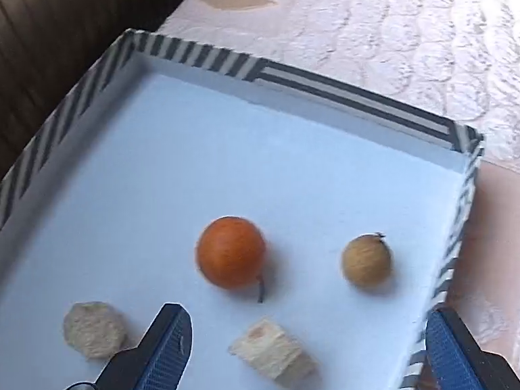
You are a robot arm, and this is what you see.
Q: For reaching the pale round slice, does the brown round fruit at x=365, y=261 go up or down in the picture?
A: down
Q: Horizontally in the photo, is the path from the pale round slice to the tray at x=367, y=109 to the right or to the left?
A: right
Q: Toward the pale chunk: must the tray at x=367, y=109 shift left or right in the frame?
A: left
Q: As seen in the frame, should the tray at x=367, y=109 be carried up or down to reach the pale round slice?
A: down
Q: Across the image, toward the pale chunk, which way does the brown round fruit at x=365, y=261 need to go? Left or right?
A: left
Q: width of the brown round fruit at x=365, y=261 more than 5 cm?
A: No
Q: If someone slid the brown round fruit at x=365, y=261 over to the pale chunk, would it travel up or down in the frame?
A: down
